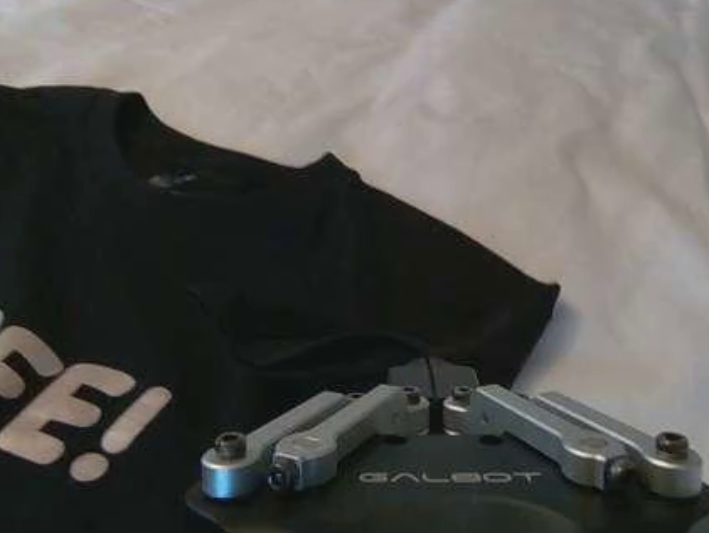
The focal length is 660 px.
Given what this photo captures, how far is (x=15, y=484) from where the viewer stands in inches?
10.90

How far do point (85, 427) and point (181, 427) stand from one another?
4.2 cm

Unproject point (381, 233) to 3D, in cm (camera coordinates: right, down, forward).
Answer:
(1.7, -2.0, 40.1)

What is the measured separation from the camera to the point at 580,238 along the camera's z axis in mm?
405

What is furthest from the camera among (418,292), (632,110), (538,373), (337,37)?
(337,37)

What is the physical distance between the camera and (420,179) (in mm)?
446

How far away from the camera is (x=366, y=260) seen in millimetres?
385

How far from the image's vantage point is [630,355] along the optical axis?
33.9 centimetres

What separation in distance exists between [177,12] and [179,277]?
401 mm

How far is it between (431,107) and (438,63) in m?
0.079

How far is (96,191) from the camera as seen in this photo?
42.4cm

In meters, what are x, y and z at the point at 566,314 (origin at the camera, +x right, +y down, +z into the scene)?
(0.118, 0.027, 0.360)

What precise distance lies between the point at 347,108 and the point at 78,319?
0.864 feet

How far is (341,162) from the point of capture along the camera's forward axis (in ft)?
1.445

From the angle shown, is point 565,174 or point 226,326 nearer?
point 226,326

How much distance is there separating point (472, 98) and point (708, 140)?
190 millimetres

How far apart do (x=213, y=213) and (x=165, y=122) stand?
0.125 m

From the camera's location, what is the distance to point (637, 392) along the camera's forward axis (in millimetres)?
322

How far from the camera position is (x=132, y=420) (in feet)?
0.996

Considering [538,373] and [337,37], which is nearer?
[538,373]

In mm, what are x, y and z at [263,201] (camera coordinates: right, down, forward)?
(-57, -41, 417)

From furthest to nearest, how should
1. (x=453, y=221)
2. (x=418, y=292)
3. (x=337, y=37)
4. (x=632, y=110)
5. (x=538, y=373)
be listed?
(x=337, y=37)
(x=632, y=110)
(x=453, y=221)
(x=418, y=292)
(x=538, y=373)
